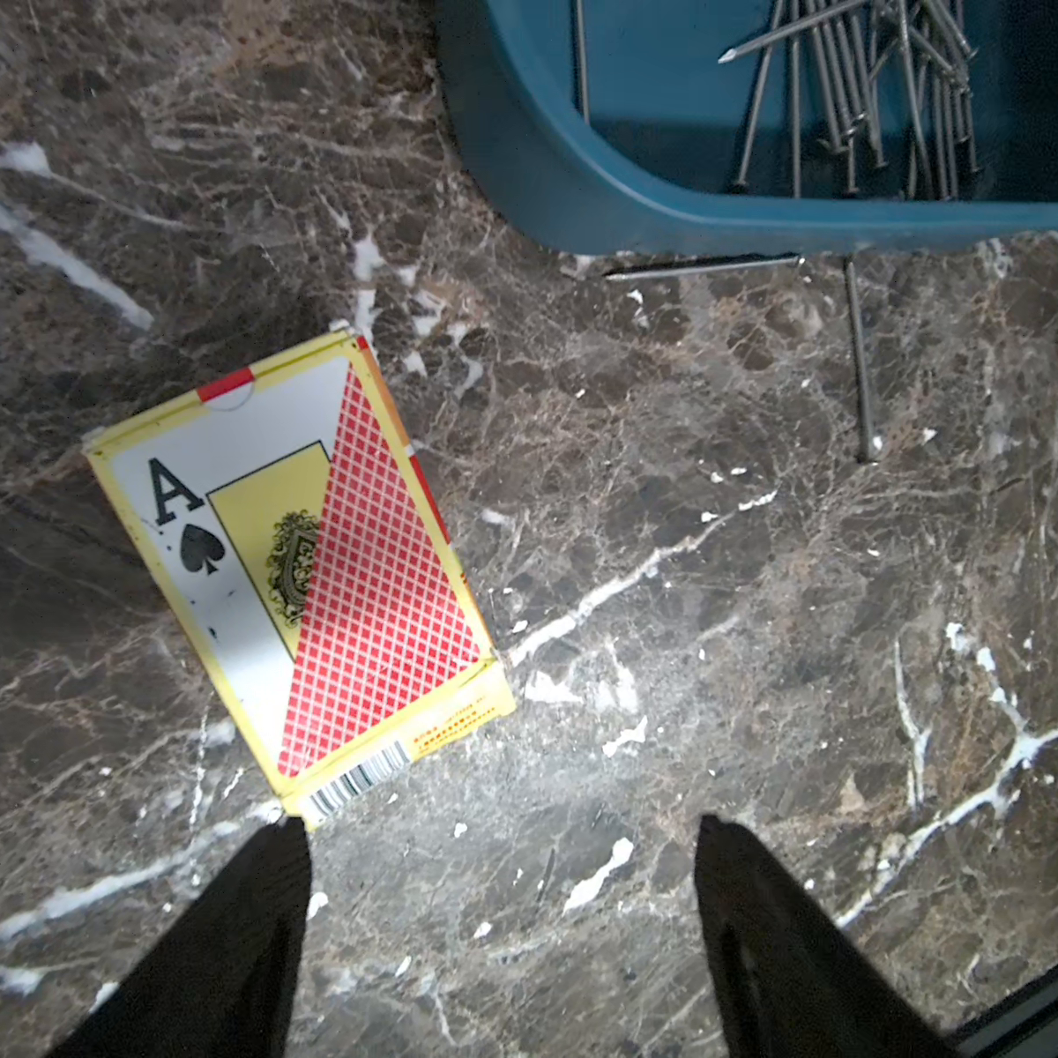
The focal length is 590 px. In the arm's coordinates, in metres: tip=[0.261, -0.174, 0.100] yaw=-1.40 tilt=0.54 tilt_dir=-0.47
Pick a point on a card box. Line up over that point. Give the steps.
Card box: pixel (307, 567)
Going straight down, the gripper lands at: (420, 705)
Offset right in the image: about -0.028 m
Offset up in the image: about 0.035 m
Image right, in the arm's axes = (cos(yaw), sin(yaw)) = (cos(-1.40), sin(-1.40)) = (0.170, -0.985)
Image up, in the arm's axes = (-sin(yaw), cos(yaw)) = (0.985, 0.170)
Move = offset right * image right + offset up * image up = -0.028 * (0.170, -0.985) + 0.035 * (0.985, 0.170) = (0.030, 0.034) m
Target = tip + move = (0.261, -0.174) + (0.030, 0.034) = (0.291, -0.140) m
Distance to move = sqrt(0.030^2 + 0.034^2) = 0.045 m
Lined up to begin with (within 0.02 m)? 0.045 >= 0.02, so no
